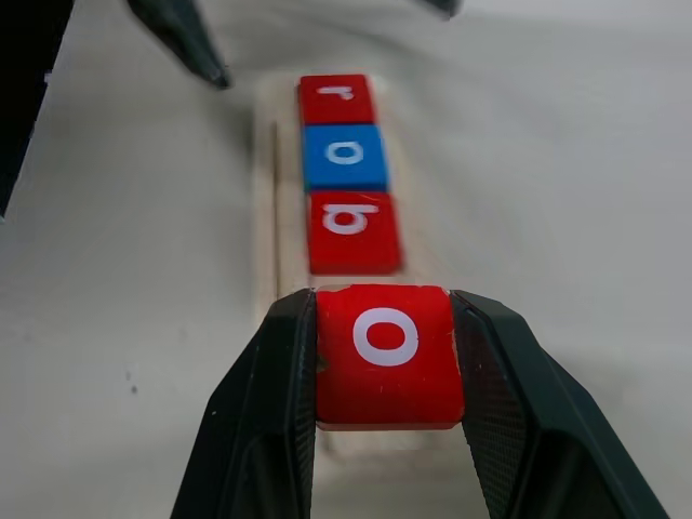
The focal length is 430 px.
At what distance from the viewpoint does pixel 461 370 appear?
0.086 metres

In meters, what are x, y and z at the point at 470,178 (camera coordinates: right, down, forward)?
(0.052, -0.032, 0.170)

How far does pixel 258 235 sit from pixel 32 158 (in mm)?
96

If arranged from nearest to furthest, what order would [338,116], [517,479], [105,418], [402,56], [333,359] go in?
[517,479]
[333,359]
[105,418]
[338,116]
[402,56]

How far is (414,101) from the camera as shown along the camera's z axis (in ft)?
0.624

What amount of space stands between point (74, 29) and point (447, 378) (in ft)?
0.755

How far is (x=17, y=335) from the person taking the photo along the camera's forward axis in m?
0.127

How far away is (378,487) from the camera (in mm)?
109

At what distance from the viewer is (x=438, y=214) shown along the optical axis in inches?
6.32

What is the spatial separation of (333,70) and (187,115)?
0.229 feet

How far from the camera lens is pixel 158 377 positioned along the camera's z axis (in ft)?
0.405

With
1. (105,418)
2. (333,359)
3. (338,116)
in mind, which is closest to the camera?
(333,359)

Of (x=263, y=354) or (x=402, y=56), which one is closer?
(x=263, y=354)

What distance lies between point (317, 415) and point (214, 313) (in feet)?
0.213

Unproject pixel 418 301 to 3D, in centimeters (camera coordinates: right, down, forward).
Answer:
(1.7, 0.9, 9.4)

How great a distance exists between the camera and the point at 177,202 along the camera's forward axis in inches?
6.13

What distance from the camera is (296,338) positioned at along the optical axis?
7.7cm

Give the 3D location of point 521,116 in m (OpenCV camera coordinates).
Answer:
(0.081, -0.064, 0.190)

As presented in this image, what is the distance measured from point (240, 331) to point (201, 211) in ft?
0.162

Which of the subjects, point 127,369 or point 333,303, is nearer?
point 333,303

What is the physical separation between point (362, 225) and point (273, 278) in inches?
1.36

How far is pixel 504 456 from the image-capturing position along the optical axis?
0.067 metres

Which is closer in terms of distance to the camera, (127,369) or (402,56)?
(127,369)
